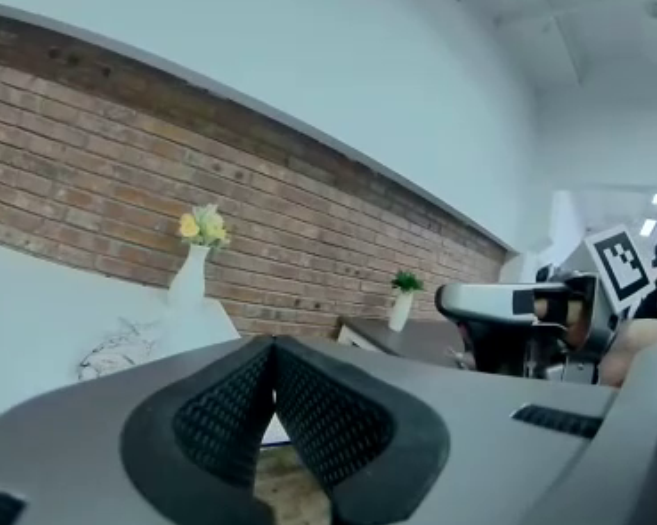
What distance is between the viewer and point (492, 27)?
4.791 ft

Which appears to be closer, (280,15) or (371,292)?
(280,15)

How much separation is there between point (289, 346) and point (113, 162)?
2.730ft

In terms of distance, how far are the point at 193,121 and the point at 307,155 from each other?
1.449 feet

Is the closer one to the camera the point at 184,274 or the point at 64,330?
the point at 64,330

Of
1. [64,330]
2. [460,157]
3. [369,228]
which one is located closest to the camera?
[64,330]

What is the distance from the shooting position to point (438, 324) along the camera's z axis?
1672 mm

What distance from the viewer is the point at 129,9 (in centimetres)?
37.9

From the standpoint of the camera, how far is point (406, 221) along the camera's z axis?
4.599 feet

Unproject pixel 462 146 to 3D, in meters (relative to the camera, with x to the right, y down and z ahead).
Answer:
(0.752, -0.594, 1.356)

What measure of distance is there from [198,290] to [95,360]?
421 mm

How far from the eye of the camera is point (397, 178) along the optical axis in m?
1.159

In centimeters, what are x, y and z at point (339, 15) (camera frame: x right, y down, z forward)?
(8.7, -89.6, 74.7)

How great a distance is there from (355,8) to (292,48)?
39.3 cm

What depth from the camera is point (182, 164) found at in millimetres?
711

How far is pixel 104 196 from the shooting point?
1.957 ft

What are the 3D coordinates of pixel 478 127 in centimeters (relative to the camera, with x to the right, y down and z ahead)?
(93.2, -75.8, 143.8)

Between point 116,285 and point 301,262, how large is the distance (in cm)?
66.7

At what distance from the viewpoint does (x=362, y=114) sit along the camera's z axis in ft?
2.987

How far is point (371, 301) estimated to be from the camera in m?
1.374

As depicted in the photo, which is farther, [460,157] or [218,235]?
[460,157]

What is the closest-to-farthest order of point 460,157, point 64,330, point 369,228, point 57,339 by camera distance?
1. point 57,339
2. point 64,330
3. point 369,228
4. point 460,157

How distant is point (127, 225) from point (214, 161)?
0.348 m
